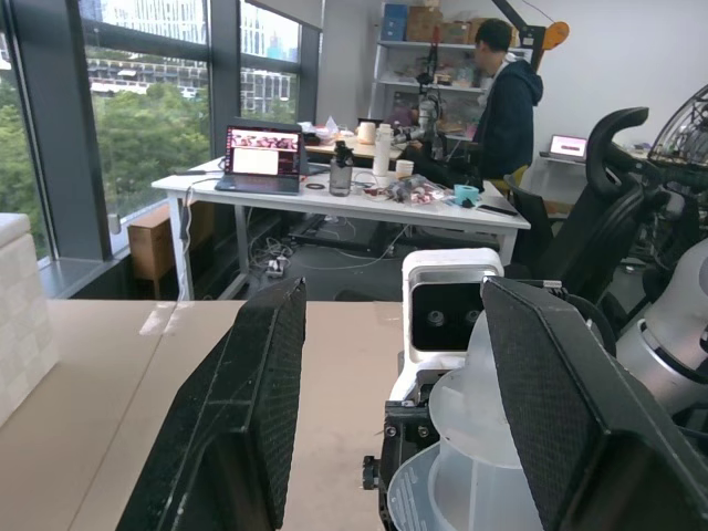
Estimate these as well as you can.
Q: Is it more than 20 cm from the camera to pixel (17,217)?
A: yes
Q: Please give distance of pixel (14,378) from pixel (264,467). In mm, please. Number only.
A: 471
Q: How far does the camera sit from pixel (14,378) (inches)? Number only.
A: 16.0
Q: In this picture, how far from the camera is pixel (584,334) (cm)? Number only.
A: 7.1
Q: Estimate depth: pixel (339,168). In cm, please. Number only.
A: 159.0
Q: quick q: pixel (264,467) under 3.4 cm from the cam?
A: no
